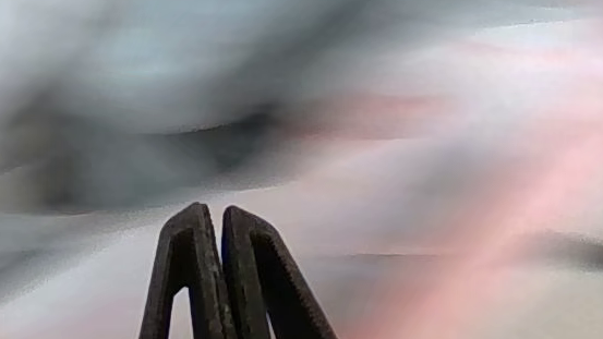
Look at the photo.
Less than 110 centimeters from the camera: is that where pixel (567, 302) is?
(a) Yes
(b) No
(a)
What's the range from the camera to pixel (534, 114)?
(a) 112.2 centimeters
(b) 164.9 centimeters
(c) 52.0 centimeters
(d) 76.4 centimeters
(c)
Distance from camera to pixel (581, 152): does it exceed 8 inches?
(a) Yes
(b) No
(a)
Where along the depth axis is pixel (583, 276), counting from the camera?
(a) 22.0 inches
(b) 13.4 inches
(a)
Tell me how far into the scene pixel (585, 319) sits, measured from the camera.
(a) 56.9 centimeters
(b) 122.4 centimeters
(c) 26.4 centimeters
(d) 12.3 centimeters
(a)
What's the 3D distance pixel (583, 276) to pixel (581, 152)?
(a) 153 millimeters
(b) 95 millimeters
(b)
